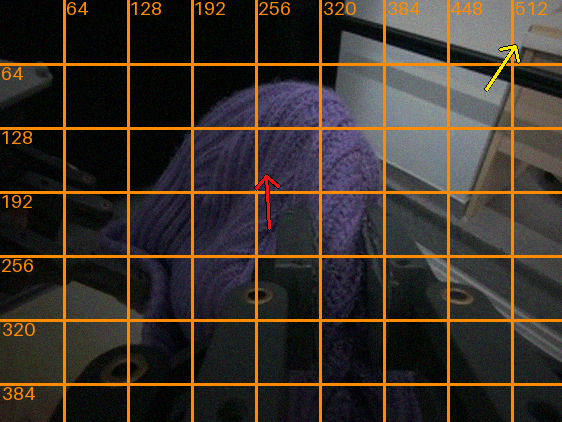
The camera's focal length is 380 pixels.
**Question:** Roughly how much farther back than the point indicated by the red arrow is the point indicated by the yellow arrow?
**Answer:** I'd say 95 cm.

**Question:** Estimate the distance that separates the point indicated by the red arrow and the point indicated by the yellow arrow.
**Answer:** It comes to 128 cm.

